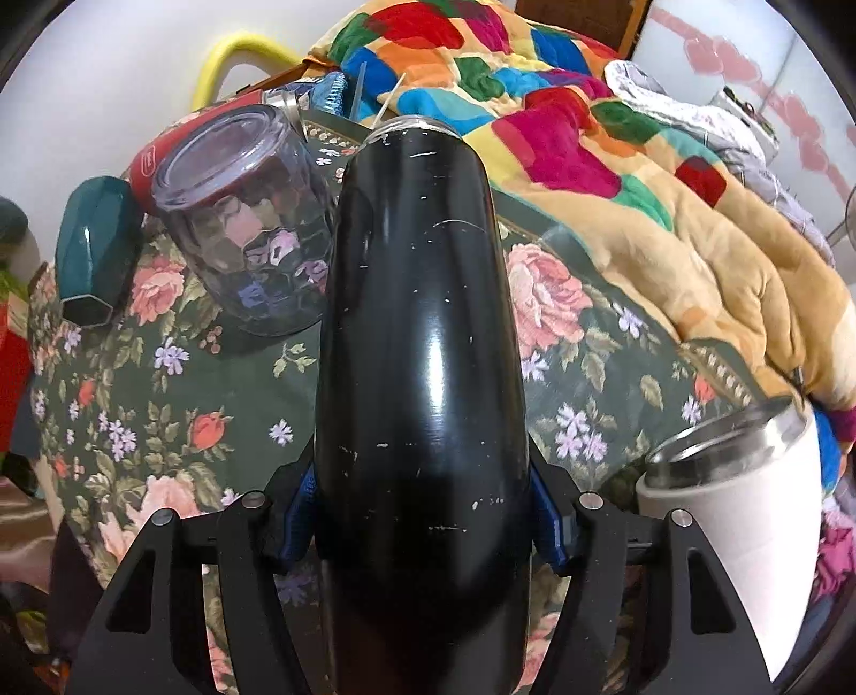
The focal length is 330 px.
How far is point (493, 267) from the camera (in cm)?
9.1
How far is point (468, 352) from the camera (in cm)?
7.7
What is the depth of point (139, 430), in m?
0.128
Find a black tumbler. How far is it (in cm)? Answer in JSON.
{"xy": [423, 541], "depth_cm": 6.2}
